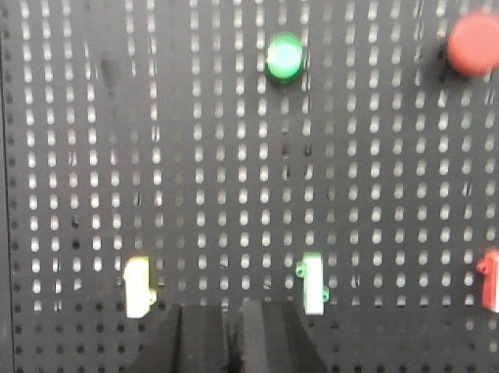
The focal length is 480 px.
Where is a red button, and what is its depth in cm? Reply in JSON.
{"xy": [476, 44], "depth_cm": 31.9}
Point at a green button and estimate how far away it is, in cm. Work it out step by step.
Position in the image: (283, 58)
Edge pixels: (266, 55), (303, 59)
Span in pixels = sqrt((303 - 266)**2 + (59 - 55)**2) = 37 px
True span ~ 2.5 cm
Distance = focal length * true span / span in pixels = 480 * 2.5 / 37 = 32.4 cm
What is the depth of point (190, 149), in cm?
35.4
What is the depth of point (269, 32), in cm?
34.8
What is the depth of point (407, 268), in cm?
34.7
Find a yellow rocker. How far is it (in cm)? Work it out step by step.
Position in the image: (136, 285)
Edge pixels: (137, 256), (141, 316)
Span in pixels = sqrt((141 - 137)**2 + (316 - 256)**2) = 60 px
True span ~ 4.4 cm
Distance = focal length * true span / span in pixels = 480 * 4.4 / 60 = 35.2 cm
